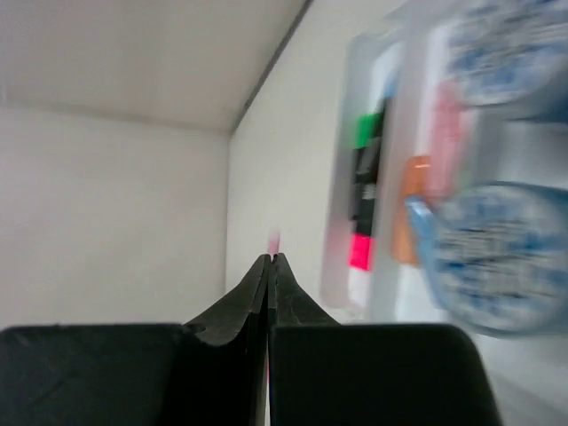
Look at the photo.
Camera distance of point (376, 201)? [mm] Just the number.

308

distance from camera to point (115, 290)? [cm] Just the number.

85.1

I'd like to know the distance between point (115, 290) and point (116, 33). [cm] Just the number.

57.0

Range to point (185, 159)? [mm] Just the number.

960

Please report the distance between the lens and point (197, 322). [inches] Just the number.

3.1

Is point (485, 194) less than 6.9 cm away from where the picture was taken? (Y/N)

N

